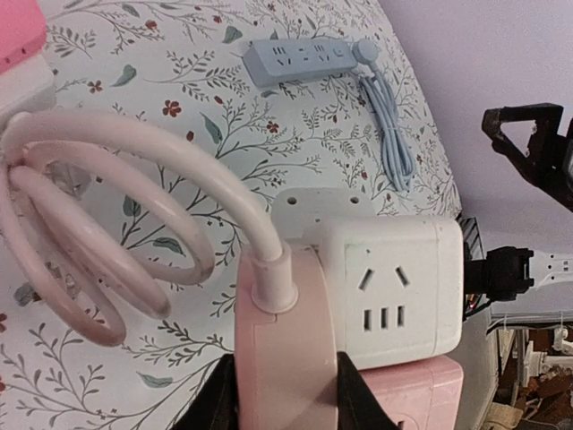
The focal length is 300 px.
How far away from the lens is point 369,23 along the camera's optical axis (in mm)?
494

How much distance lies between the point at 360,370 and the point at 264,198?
0.660 feet

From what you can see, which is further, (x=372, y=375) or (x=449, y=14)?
(x=449, y=14)

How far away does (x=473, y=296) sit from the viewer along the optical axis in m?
0.463

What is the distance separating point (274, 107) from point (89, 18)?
8.13 inches

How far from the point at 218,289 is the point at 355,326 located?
16.6 centimetres

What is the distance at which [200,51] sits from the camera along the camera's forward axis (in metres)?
0.262

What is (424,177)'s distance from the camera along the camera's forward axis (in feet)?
1.616

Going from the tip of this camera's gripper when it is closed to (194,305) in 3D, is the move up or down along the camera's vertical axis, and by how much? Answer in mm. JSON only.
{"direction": "down", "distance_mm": 20}

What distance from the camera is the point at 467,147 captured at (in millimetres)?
583

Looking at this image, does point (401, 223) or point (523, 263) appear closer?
point (401, 223)

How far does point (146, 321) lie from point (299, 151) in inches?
8.62

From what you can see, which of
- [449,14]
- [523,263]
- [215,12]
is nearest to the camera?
[215,12]

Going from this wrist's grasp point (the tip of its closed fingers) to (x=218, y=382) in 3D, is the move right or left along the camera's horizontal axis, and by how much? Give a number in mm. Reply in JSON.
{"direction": "left", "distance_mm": 18}

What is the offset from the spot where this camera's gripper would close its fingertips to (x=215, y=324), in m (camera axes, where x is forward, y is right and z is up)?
(0.135, -0.055, -0.038)

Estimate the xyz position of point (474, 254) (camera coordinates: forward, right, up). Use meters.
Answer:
(0.593, 0.431, -0.099)

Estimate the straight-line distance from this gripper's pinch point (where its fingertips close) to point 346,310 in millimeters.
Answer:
29

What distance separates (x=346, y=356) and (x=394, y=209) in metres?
0.354

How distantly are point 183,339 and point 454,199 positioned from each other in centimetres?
57.4

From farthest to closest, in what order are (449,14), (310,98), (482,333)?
(482,333), (449,14), (310,98)

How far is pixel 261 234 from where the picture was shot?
2.62 inches

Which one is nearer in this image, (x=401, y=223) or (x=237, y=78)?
(x=401, y=223)

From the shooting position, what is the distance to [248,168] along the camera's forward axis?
0.274 metres

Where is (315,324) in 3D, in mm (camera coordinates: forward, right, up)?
(79, 9, -31)

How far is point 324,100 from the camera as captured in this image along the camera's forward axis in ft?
1.175

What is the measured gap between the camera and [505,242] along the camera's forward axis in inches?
23.02

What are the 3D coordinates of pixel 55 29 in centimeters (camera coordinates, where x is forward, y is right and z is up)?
(17.6, -19.2, 15.3)
